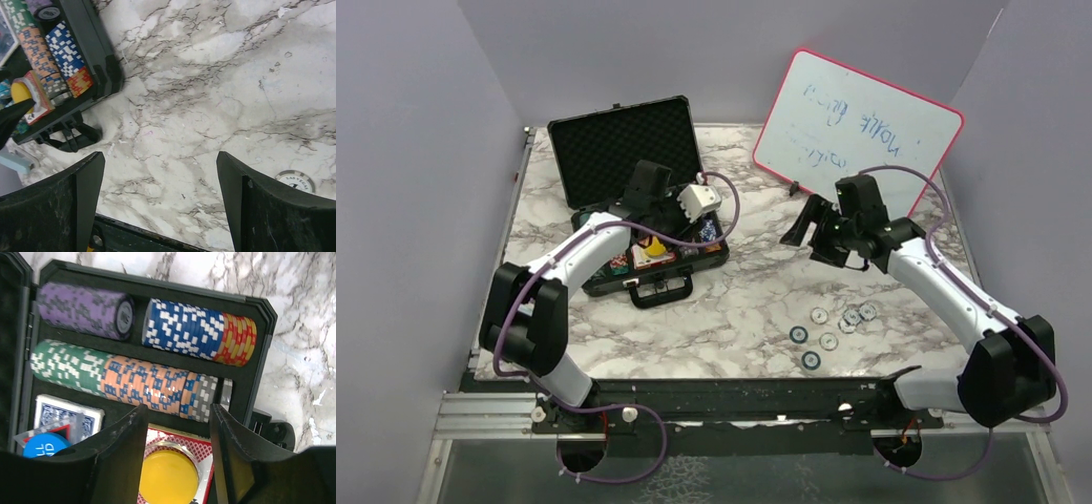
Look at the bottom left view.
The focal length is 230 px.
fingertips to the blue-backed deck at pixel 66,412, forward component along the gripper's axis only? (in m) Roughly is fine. Something like 0.03 m.
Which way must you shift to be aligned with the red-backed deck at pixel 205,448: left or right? Right, that's it.
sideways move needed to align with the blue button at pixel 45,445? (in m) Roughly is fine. 0.12 m to the left.
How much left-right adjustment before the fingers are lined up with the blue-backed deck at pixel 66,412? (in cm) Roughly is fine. Should be 11 cm to the left.
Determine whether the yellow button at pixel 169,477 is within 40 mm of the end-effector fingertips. no
